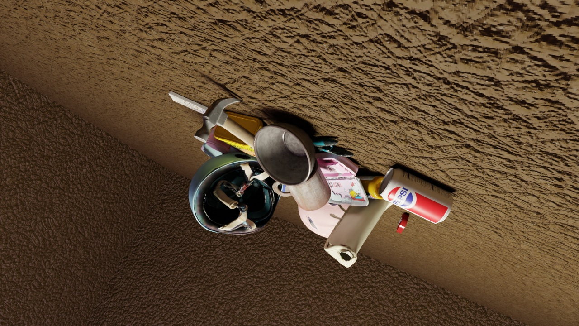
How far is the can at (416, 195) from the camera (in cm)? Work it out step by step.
Edges: (382, 180), (449, 211)
Real size ≈ 15.0 cm
Apparent size = √((449 - 382)² + (211 - 180)²) = 74 px
Focal length ≈ 420 px
Depth = focal length × real size / apparent size = 420 × 15.0 / 74 = 85.1 cm
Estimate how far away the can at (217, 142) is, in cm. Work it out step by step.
Edges: (211, 128), (226, 153)
Real size ≈ 7.7 cm
Apparent size = √((226 - 211)² + (153 - 128)²) = 29 px
Depth = focal length × real size / apparent size = 420 × 7.7 / 29 = 111.5 cm
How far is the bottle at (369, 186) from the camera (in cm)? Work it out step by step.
Edges: (358, 177), (384, 177)
Real size ≈ 6.2 cm
Apparent size = 384 - 358 = 26 px
Depth = focal length × real size / apparent size = 420 × 6.2 / 26 = 100.2 cm
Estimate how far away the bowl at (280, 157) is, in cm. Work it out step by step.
Edges: (284, 123), (284, 184)
Real size ≈ 13.0 cm
Apparent size = 184 - 123 = 61 px
Depth = focal length × real size / apparent size = 420 × 13.0 / 61 = 89.5 cm
